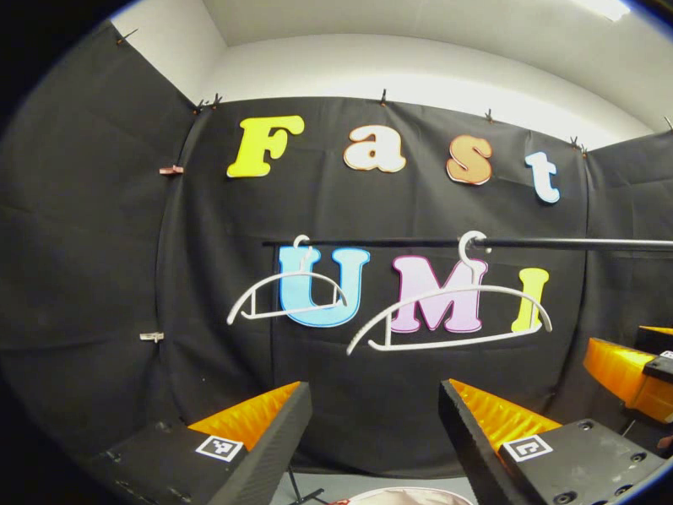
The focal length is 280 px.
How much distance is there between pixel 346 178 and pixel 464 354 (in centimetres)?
86.3

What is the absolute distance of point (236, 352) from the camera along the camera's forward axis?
938 millimetres

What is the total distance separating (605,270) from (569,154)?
0.68 meters

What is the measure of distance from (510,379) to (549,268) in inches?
21.91

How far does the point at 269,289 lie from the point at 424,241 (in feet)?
2.16

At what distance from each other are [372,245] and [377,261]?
41.2 cm

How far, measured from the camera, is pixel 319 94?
1.10 m

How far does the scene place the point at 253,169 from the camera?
1.00m

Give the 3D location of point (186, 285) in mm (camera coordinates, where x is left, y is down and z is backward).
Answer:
(614, 139, -966)

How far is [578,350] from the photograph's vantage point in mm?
768

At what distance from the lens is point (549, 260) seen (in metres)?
0.85

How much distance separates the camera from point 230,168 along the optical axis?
1005 millimetres

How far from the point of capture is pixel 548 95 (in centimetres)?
96.1

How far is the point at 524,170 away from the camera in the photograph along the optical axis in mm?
896

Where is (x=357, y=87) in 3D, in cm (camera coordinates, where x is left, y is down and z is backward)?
(-6.8, -92.2, -109.3)

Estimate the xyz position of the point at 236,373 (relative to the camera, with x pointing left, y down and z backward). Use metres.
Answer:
(0.424, 0.540, -0.935)

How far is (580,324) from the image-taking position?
800mm

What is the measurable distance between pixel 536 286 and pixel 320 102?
4.168 ft
